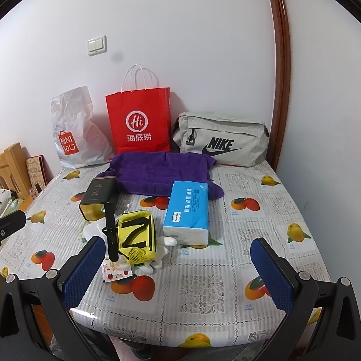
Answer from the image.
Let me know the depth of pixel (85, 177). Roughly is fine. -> Around 23 inches.
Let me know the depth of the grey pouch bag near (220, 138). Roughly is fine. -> Around 23 inches.
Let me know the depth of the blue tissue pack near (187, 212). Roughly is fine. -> Around 14 inches.
